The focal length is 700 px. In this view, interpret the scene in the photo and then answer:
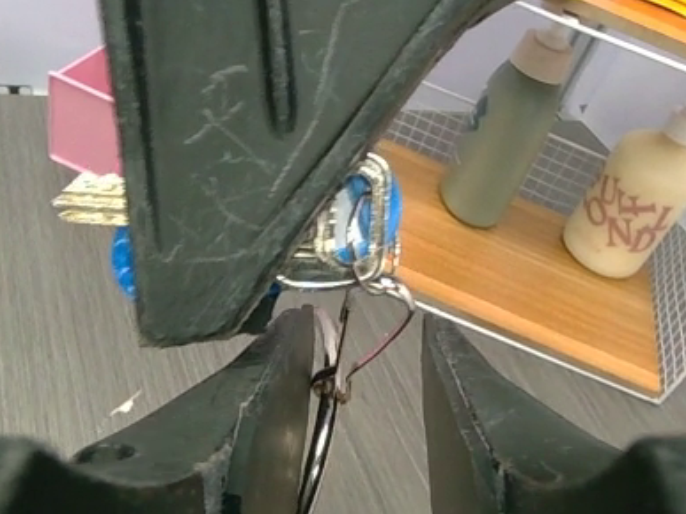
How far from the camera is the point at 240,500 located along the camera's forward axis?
0.244 feet

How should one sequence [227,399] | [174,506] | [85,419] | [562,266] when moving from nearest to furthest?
[174,506], [227,399], [85,419], [562,266]

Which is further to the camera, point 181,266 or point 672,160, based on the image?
point 672,160

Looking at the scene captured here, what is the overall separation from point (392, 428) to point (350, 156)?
0.36 meters

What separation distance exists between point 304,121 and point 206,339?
0.04 metres

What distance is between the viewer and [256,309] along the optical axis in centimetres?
11.3

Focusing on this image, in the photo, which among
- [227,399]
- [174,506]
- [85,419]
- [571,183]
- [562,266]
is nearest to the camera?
[174,506]

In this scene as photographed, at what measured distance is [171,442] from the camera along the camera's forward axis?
79 millimetres

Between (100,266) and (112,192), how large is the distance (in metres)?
0.39

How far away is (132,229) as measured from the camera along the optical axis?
10.4cm

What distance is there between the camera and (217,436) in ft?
0.27

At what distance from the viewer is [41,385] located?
40.1 cm

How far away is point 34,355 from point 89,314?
43mm

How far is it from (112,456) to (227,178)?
0.05 m

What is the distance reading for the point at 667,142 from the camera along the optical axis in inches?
21.34

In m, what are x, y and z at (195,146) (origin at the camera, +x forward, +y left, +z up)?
(0.104, 0.022, 0.017)

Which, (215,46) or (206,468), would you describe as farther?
(215,46)

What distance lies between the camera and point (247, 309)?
110 millimetres

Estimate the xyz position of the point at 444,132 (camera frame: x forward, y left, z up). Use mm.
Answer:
(672, -99, 122)

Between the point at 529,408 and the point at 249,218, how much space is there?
49 mm

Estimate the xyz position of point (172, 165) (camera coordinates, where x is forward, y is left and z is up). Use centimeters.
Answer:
(10.4, 2.5, 1.4)

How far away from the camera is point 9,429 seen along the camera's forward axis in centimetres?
37.7

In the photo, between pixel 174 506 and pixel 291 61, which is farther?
pixel 291 61
